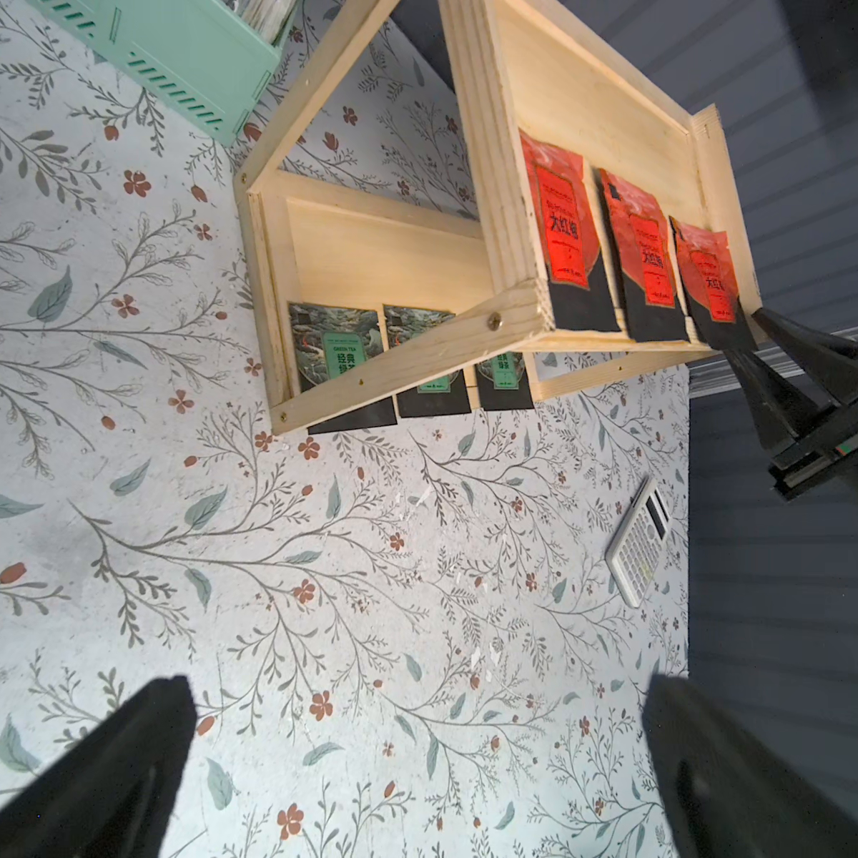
the end red tea bag at (x=578, y=278) alignment move from the gripper's centerline (centimeters):
7.5 right, 4.6 up
fingertip plane to the end red tea bag at (x=578, y=278) (centimeters):
16.2
